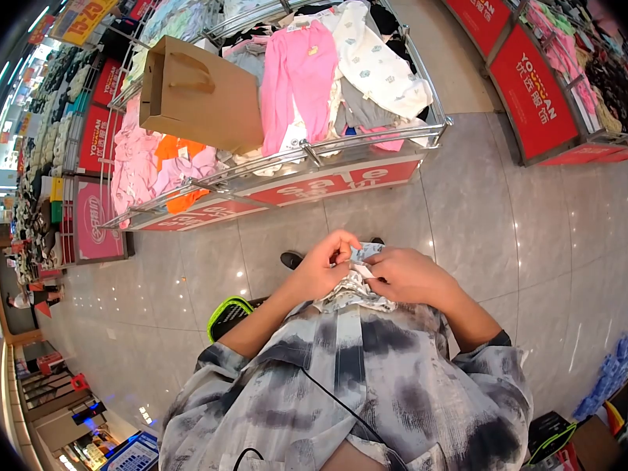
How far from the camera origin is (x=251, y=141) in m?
0.731

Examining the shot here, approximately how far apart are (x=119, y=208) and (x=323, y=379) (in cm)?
124.3

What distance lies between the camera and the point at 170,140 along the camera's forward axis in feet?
2.651

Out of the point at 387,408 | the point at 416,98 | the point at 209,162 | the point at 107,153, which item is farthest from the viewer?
the point at 107,153

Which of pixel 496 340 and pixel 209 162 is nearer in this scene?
pixel 496 340

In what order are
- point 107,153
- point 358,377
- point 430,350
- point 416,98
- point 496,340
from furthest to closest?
1. point 107,153
2. point 416,98
3. point 496,340
4. point 430,350
5. point 358,377

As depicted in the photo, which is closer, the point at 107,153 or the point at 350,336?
the point at 350,336

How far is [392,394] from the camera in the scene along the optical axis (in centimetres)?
19.3

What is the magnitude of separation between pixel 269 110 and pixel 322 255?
0.575 metres

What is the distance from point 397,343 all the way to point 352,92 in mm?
652

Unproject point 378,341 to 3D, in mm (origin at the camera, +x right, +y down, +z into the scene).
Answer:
(80, 133, 274)

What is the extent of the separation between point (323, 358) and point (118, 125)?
1545 mm

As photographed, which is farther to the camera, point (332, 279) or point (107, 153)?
point (107, 153)

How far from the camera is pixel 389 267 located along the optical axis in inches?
12.69

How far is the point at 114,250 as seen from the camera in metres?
1.588

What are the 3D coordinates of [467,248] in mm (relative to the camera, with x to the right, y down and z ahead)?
(908, 70, 1218)

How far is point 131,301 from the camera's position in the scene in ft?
6.495

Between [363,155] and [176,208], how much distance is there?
0.714 m

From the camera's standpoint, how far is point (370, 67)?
0.581m

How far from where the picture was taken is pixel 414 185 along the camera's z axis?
1253 mm

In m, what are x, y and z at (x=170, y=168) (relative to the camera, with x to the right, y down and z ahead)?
(-0.576, -0.271, 0.813)

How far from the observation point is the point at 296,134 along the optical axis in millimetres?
676

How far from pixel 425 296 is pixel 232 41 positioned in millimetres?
1138
